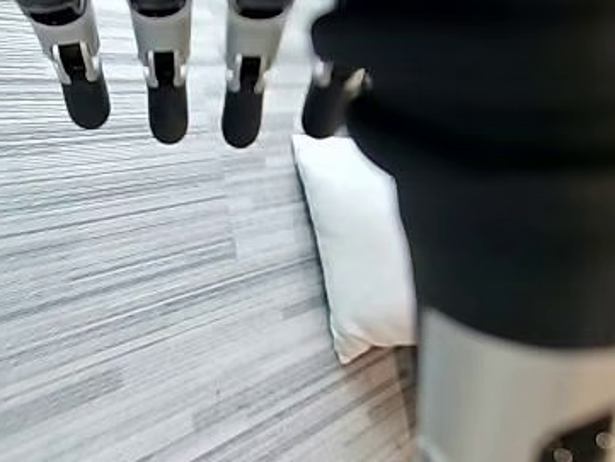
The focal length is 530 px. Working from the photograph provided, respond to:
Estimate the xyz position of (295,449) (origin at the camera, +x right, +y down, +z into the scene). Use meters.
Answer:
(-0.022, 0.342, 0.846)

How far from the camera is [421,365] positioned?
0.067 m

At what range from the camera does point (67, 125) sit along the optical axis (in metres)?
0.615

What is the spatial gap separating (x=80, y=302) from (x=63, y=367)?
0.248 feet

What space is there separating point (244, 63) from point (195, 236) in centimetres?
61.3

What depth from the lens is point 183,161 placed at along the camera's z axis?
0.733 m

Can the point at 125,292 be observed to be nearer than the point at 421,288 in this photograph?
No

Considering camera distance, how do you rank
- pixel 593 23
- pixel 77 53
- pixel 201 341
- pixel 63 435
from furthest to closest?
pixel 201 341
pixel 63 435
pixel 77 53
pixel 593 23

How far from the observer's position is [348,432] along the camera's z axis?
93.9 cm

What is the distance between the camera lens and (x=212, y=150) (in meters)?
0.770

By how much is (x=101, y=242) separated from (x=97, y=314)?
0.087 meters

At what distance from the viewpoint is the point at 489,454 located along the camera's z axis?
0.063 m

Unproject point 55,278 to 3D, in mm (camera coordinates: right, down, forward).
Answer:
(-294, 56, 594)

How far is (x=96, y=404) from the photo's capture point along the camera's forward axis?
2.029 feet

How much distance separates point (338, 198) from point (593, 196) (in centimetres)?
87.3

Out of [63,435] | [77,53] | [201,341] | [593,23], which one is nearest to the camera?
[593,23]

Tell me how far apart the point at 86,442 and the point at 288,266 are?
394 millimetres

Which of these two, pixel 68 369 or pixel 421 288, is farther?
pixel 68 369

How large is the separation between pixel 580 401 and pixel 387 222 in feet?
2.730

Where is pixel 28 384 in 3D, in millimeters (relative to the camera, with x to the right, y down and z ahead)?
(-309, 170, 564)

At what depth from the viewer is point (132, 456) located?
25.44 inches

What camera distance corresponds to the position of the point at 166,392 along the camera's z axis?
0.686 m

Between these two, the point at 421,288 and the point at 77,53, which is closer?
the point at 421,288
